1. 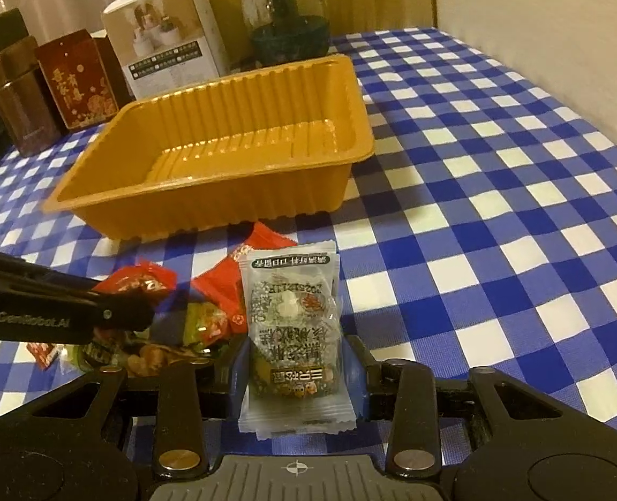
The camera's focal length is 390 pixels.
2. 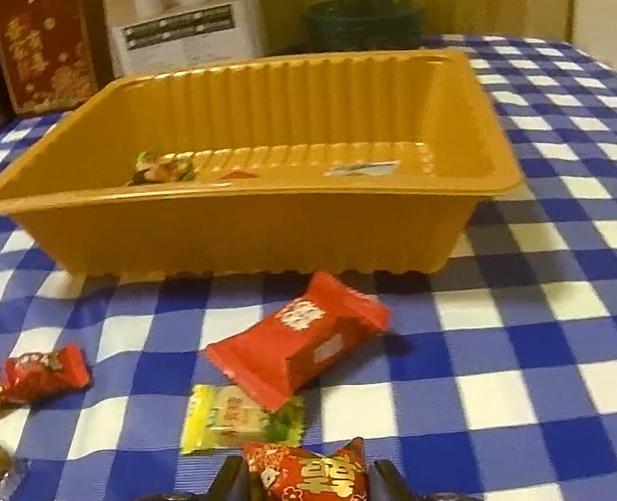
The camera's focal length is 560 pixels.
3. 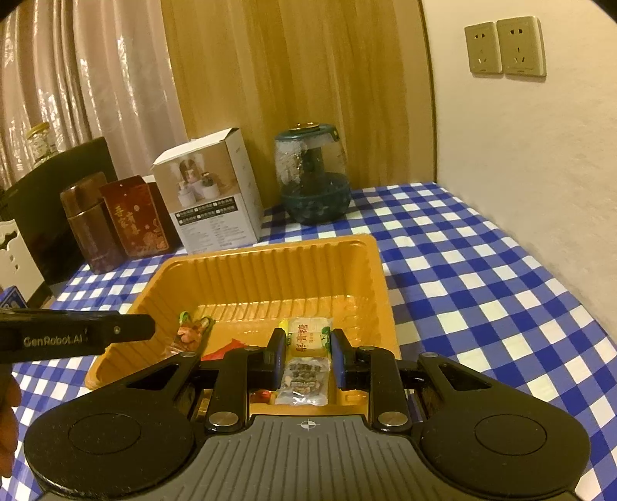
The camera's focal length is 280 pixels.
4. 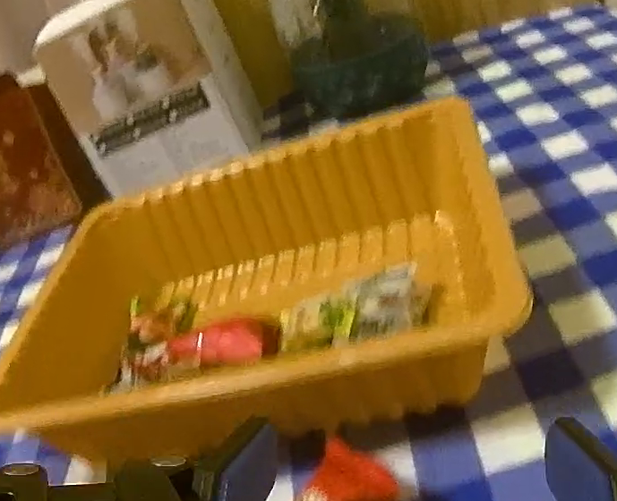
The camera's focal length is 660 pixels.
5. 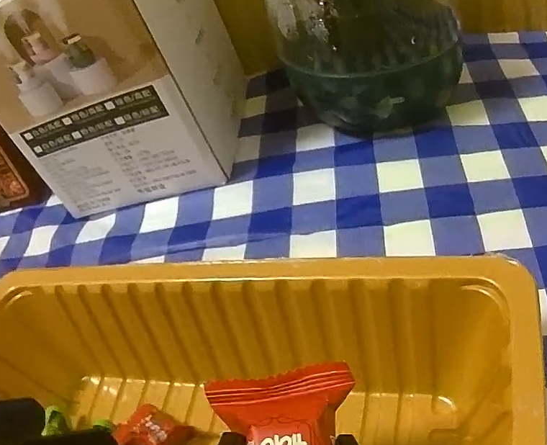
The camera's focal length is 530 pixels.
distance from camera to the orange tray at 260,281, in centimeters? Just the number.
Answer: 22.3
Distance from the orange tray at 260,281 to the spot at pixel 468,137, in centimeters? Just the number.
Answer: 20.4
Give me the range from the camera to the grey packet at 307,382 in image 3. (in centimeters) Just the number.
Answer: 22.8
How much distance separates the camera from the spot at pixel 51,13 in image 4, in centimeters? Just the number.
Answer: 145.7
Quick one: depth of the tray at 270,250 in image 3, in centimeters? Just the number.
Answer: 33.4
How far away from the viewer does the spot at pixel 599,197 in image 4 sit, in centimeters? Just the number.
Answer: 37.6
